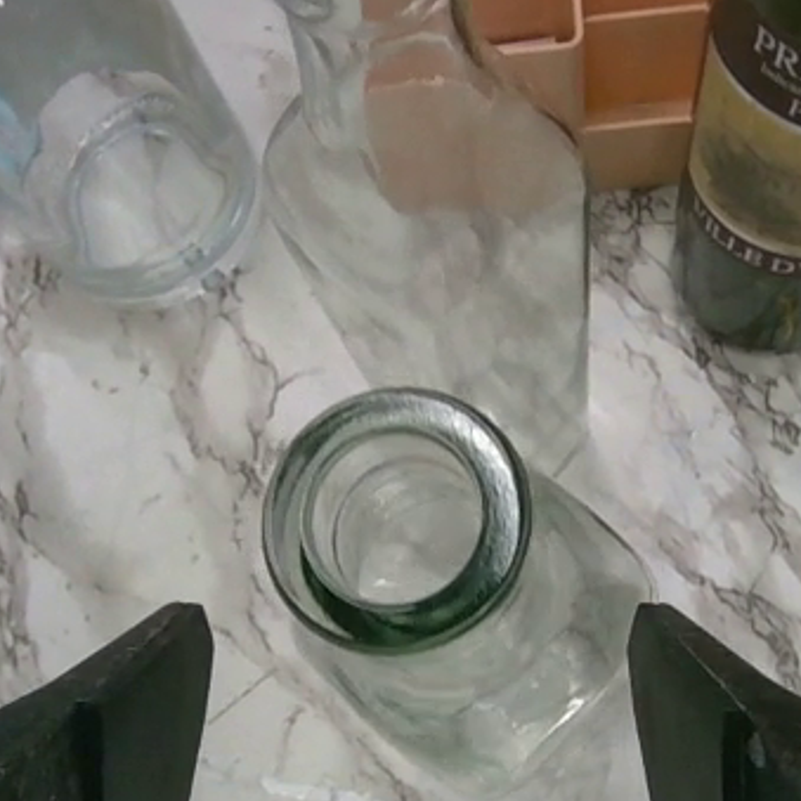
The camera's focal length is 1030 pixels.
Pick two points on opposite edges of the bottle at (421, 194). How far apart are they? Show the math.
True size ≈ 6.2 cm
Opposite edges: (269, 207), (587, 182)
Size in pixels = √((587 − 269)² + (207 − 182)²) = 319 px
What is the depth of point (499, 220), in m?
0.192
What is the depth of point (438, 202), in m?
0.182
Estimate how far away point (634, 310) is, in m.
0.385
